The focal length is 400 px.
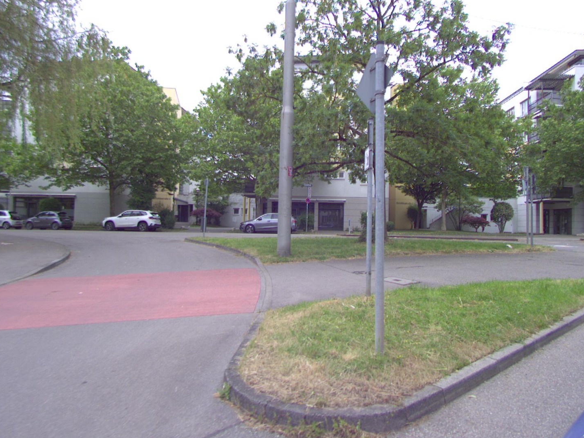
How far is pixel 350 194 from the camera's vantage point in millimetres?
38407

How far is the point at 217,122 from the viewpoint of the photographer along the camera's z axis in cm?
3277

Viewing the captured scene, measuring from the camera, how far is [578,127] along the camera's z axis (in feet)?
97.4

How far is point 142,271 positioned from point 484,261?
29.4ft

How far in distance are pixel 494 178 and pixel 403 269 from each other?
23.3 meters

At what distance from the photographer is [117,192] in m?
41.4

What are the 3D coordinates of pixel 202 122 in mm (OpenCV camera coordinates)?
(-7139, -7388, 31712)

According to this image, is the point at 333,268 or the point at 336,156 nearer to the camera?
the point at 333,268

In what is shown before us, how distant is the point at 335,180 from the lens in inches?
1517

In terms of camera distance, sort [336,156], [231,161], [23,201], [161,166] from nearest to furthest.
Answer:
1. [336,156]
2. [231,161]
3. [161,166]
4. [23,201]

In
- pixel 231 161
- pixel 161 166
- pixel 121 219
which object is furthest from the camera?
pixel 161 166

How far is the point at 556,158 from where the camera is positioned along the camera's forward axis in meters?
30.5

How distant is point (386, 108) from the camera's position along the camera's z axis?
3.65m

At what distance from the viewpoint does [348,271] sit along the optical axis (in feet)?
31.2

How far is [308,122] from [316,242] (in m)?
5.50

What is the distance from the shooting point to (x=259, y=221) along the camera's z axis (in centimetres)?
2980

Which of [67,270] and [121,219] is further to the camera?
[121,219]

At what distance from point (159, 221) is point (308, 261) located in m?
23.1

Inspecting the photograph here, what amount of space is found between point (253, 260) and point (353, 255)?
2.98m

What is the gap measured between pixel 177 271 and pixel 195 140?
22.9 meters

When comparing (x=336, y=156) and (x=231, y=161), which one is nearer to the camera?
(x=336, y=156)

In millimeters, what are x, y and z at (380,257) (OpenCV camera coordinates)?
(2562, 1074, 11927)

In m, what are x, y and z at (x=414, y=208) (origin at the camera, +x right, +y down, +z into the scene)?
(12.46, -1.01, 41.87)
